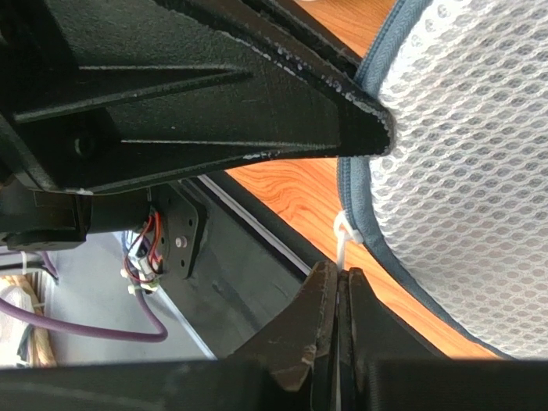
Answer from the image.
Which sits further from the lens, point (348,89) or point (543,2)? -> point (348,89)
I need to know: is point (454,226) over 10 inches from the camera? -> no
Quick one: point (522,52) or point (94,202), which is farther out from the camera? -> point (94,202)
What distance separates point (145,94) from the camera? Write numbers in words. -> four inches
